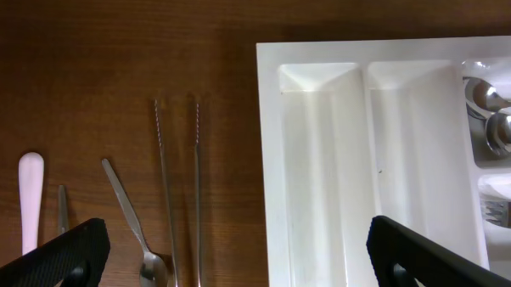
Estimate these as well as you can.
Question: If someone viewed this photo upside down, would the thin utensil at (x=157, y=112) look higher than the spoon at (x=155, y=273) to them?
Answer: no

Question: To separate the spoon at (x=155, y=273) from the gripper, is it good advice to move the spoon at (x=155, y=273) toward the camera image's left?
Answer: yes

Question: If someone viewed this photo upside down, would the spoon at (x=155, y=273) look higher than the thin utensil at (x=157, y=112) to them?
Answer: yes

